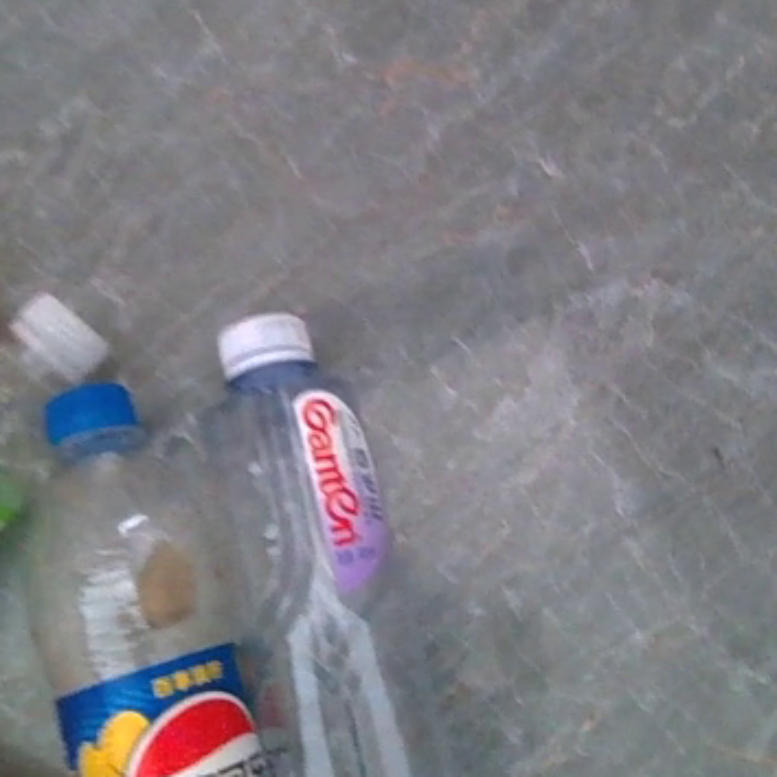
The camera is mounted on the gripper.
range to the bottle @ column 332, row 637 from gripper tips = 17.9 centimeters
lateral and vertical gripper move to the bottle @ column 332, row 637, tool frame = 1.4 centimeters left, 12.8 centimeters down
